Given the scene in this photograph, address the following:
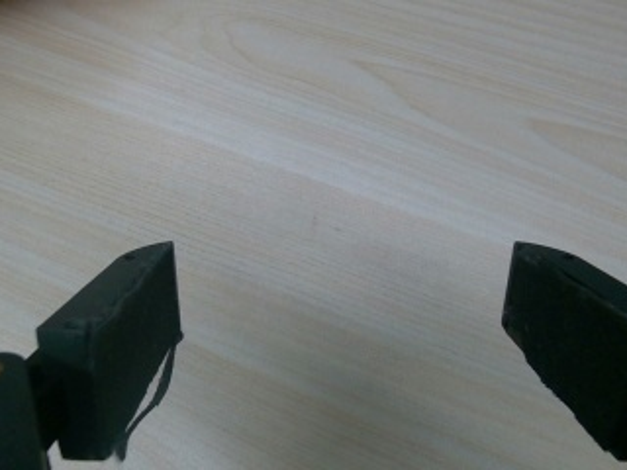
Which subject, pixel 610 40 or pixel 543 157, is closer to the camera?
pixel 543 157

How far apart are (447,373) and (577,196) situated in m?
0.096

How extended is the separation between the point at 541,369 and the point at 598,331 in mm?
18

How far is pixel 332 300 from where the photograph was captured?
164mm

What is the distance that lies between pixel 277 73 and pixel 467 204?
108 millimetres

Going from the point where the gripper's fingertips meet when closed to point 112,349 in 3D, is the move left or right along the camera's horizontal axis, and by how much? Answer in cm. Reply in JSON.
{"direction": "left", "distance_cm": 3.9}

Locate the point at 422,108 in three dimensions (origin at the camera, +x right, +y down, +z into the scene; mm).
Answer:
(50, -59, 199)

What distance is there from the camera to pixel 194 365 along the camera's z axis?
0.154m

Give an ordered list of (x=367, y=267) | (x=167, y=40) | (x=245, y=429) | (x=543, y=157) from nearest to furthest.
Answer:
(x=245, y=429), (x=367, y=267), (x=543, y=157), (x=167, y=40)

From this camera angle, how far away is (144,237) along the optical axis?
17.3 cm

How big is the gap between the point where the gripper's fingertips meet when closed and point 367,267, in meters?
0.059

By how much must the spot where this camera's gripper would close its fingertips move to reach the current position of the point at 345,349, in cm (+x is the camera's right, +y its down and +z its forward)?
(0.5, 3.4, 4.4)

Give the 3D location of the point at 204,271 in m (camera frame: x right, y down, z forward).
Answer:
(-0.043, 0.014, 0.168)

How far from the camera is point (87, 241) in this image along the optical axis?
172mm

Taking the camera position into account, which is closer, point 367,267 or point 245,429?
point 245,429

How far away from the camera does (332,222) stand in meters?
0.176

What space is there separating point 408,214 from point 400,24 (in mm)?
108

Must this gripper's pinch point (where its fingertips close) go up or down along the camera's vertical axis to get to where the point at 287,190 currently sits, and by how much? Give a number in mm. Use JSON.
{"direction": "up", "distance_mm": 27}

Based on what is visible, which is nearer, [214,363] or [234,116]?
[214,363]

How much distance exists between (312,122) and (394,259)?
7.4cm

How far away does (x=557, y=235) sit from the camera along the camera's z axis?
17.5 centimetres

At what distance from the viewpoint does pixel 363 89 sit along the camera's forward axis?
7.97 inches

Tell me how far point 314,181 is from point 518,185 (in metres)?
0.087

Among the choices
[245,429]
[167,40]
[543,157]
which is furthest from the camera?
[167,40]

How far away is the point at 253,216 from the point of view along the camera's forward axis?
177mm

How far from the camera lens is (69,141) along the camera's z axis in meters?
0.190

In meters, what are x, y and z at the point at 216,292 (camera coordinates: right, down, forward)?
(-0.038, 0.022, 0.164)
